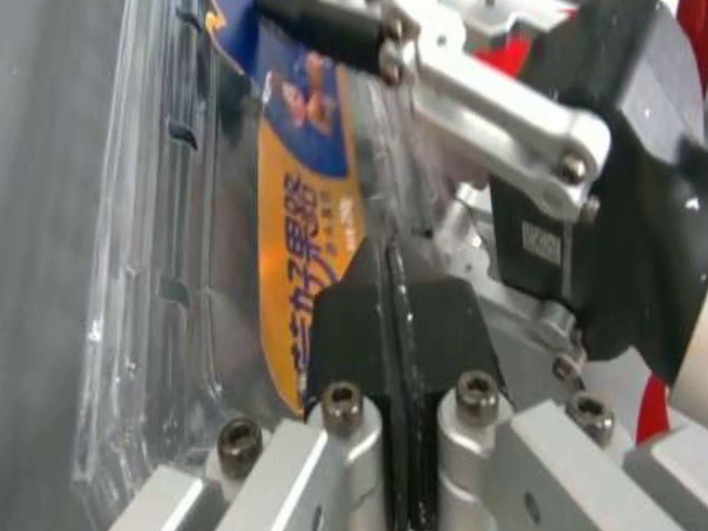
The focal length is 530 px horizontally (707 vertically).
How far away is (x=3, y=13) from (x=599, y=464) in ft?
0.534

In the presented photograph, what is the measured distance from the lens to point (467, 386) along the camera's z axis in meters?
0.089

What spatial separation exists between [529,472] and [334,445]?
0.028 m

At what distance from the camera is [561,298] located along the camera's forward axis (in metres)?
0.139

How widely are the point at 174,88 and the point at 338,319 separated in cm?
9.7

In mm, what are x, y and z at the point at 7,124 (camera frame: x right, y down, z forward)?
(-87, -27, 128)

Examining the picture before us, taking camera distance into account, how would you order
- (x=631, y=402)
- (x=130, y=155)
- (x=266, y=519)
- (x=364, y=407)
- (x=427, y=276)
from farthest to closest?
(x=631, y=402), (x=130, y=155), (x=427, y=276), (x=364, y=407), (x=266, y=519)

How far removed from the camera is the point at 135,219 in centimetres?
14.3

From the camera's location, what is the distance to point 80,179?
13.7 cm

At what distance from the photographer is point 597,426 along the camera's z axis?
80 millimetres

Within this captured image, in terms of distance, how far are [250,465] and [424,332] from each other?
3.8 centimetres

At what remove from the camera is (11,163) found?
4.94 inches

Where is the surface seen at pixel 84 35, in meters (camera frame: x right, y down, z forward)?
(-0.083, -0.053, 0.156)

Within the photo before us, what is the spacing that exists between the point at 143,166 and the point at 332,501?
104mm

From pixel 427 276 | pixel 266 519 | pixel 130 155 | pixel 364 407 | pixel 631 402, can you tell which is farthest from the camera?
pixel 631 402

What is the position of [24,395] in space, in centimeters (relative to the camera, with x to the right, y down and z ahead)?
(-6.9, 2.0, 10.9)

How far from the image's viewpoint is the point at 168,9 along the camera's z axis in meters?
0.183

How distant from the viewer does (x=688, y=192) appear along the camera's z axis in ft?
0.346

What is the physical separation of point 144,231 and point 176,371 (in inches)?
1.22

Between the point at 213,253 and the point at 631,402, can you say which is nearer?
the point at 213,253

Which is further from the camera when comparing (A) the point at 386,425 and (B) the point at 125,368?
(B) the point at 125,368

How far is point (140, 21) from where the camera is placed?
174mm

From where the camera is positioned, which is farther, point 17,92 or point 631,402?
point 631,402
